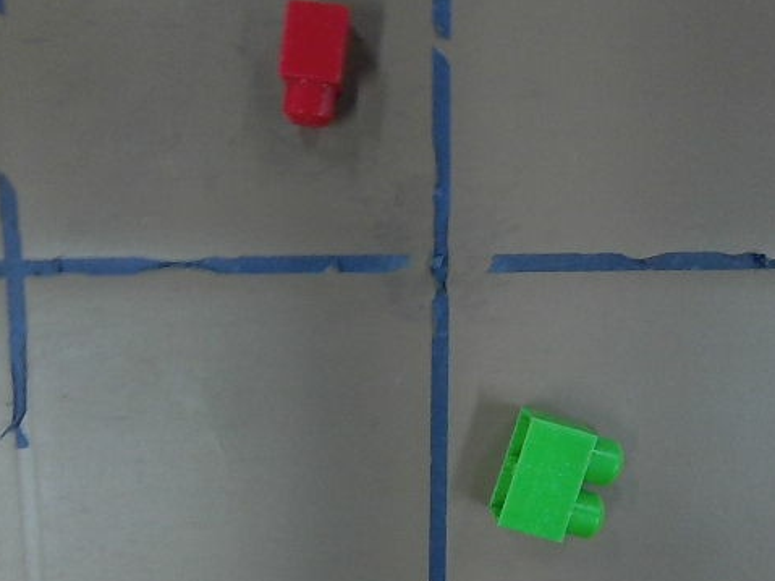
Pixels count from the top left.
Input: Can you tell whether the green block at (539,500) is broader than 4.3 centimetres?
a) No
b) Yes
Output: b) Yes
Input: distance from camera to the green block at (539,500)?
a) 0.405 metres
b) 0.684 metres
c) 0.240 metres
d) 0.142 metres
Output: a) 0.405 metres
